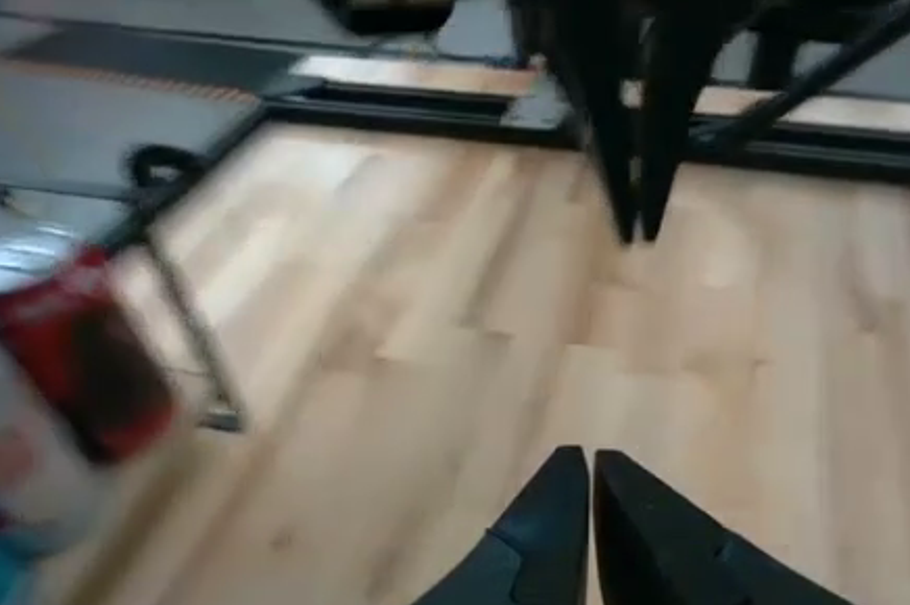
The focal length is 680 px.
Input: How much does the can at pixel (32, 282) measure along its longest side in inches? Tell me briefly.
Output: The longest visible dimension of the can at pixel (32, 282) is 4.9 inches.
